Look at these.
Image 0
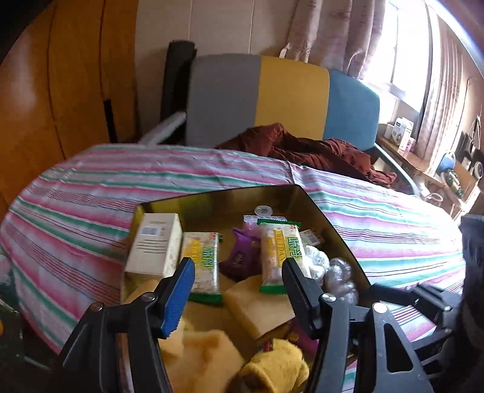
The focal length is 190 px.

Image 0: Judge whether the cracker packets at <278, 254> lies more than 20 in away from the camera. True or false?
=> False
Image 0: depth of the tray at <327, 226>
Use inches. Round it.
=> 10 in
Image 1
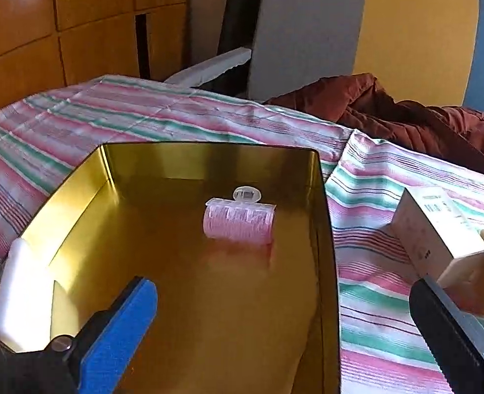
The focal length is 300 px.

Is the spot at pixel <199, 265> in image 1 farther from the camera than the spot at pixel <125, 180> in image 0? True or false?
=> False
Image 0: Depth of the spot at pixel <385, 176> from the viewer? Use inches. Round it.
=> 23 in
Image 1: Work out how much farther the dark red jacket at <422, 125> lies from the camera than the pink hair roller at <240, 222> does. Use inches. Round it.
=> 9 in
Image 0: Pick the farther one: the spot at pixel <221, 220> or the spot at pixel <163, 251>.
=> The spot at pixel <221, 220>
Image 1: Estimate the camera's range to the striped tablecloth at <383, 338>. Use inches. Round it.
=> 8 in
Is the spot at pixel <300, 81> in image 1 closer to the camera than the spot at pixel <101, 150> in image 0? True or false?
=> False
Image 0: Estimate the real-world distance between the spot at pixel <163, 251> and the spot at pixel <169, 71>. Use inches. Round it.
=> 44 in
